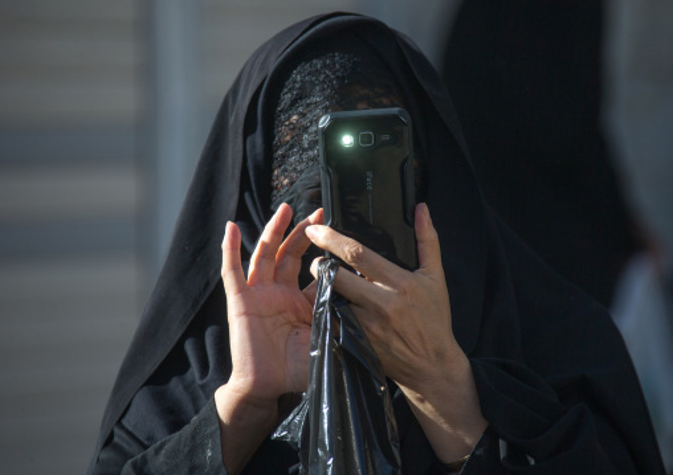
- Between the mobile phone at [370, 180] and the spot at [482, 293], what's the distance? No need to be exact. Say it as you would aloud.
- Nineteen centimetres.
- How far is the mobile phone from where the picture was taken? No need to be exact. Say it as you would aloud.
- Ninety-nine centimetres.
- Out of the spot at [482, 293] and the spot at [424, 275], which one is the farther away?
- The spot at [482, 293].
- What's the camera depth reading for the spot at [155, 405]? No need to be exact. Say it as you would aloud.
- One hundred fifteen centimetres.
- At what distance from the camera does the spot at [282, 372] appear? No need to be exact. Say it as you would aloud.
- One hundred three centimetres.
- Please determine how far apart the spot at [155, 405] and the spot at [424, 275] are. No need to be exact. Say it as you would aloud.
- Thirty-three centimetres.
